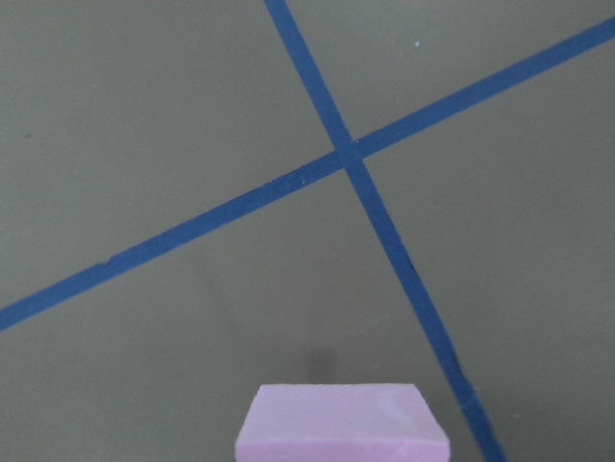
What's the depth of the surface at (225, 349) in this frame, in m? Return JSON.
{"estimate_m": 0.226}

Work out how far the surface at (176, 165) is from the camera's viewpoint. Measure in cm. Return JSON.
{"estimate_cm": 22.9}

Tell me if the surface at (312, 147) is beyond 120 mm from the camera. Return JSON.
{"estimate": true}

